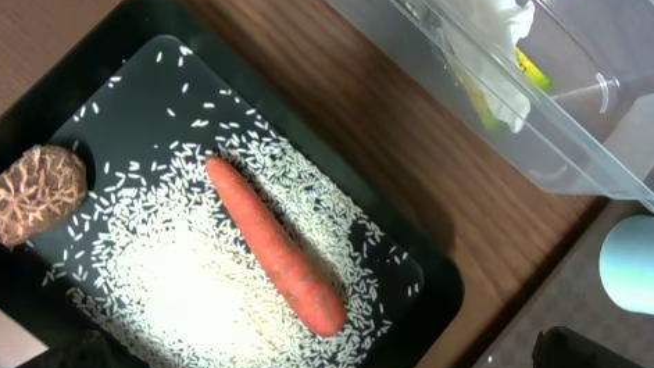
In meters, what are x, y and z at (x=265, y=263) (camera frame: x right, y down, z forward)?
(-0.038, 0.049, 0.280)

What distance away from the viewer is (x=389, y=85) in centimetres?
32.4

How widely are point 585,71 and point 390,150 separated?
17.3 centimetres

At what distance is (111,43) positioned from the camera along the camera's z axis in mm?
265

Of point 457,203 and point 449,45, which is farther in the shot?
point 457,203

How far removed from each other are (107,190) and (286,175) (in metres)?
0.113

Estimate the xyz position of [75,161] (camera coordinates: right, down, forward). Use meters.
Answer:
(-0.149, -0.013, 0.264)

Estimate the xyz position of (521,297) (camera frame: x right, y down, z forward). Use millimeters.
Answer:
(147, 86, 339)

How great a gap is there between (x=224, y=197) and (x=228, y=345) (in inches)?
3.82

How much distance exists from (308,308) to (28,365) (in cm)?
21.4

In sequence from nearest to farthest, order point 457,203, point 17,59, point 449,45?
1. point 449,45
2. point 17,59
3. point 457,203

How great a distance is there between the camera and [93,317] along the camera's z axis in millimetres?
276

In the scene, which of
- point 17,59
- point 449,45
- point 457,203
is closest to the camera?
point 449,45

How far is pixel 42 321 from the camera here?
251 mm

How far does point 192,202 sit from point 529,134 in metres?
0.216

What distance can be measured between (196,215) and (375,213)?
0.389ft

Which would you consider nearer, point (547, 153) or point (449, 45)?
point (449, 45)

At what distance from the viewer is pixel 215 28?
301 mm

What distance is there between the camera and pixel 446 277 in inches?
11.81

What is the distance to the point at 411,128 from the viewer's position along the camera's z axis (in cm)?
32.6

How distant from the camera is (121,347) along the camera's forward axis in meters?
0.278

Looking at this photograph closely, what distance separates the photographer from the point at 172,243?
286 mm
